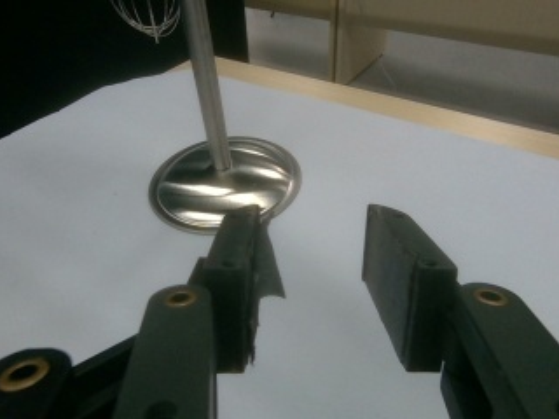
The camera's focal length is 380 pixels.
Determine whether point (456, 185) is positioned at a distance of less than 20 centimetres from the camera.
Nope

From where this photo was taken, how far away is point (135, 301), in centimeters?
Looks like 27.4 centimetres.

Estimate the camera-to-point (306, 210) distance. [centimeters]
About 33.5 centimetres from the camera.

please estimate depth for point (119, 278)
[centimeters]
Close to 28.9 centimetres.

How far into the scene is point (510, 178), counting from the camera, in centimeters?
Roughly 35.5 centimetres from the viewpoint.

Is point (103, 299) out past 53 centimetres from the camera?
Nope

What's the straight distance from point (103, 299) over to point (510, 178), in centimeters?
It comes to 36.8 centimetres.

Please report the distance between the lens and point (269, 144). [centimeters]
Somewhere near 40.4 centimetres.

